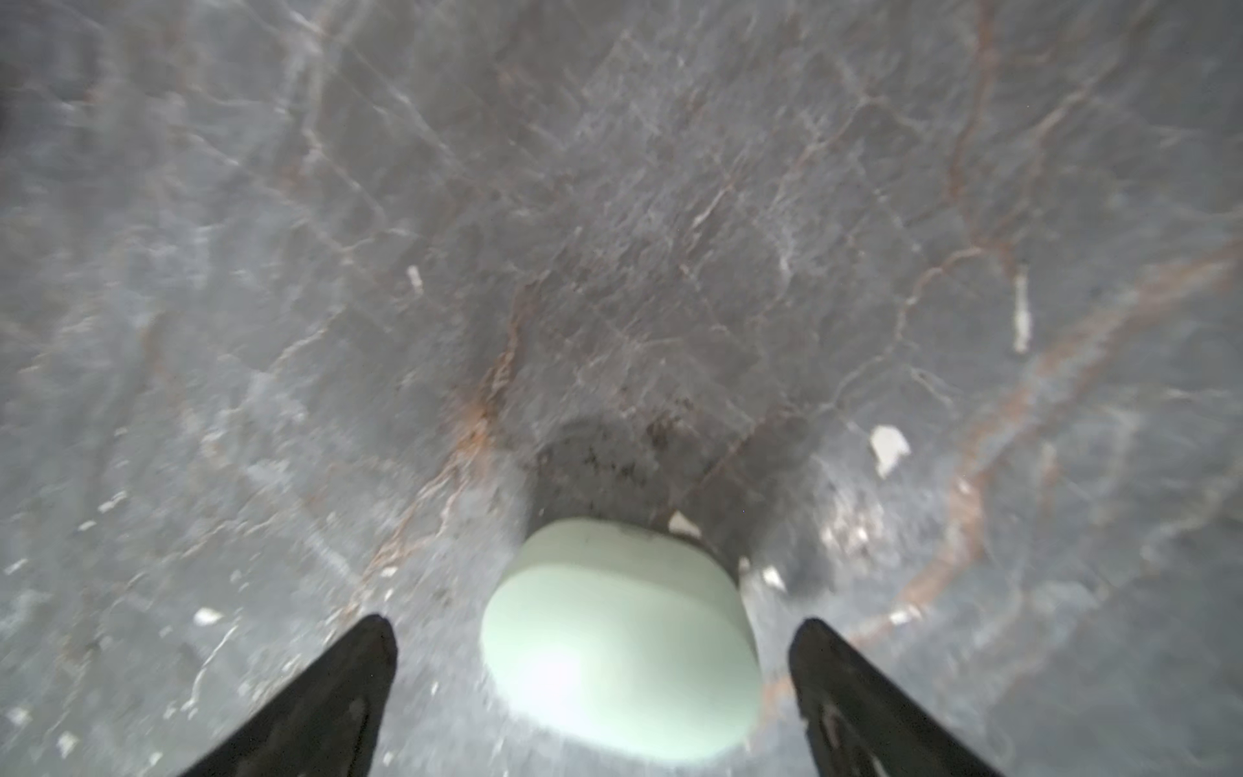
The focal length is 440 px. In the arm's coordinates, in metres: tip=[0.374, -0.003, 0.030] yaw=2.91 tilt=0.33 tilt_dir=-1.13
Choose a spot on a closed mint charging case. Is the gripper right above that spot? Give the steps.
Closed mint charging case: at (619, 640)
Where the gripper would land: (591, 638)
Offset right in the picture ≈ 0.007 m
Offset up in the picture ≈ 0.005 m
Picture right, in the arm's axes = (cos(yaw), sin(yaw)) = (cos(2.91), sin(2.91)) = (-0.973, 0.230)
Picture up, in the arm's axes = (-sin(yaw), cos(yaw)) = (-0.230, -0.973)
Move = offset right × picture right + offset up × picture up = 0.007 × (-0.973, 0.230) + 0.005 × (-0.230, -0.973) = (-0.008, -0.003) m
Goal = tip + move = (0.374, -0.003) + (-0.008, -0.003) = (0.366, -0.006) m
Length of the move = √((-0.008)² + (-0.003)²) = 0.009 m
Lined up (within 0.02 m)? 0.009 < 0.02, so yes
